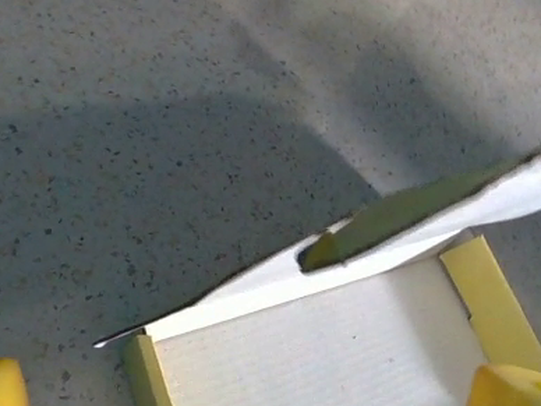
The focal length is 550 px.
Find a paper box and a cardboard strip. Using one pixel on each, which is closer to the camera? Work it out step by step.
Paper box: at (300, 394), depth ≈ 24.4 cm
Cardboard strip: at (508, 341), depth ≈ 29.1 cm
Depths: 24.4 < 29.1
Closer to the camera: paper box
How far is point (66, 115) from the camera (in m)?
0.260
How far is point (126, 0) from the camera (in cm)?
30.9
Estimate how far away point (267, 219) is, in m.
0.282
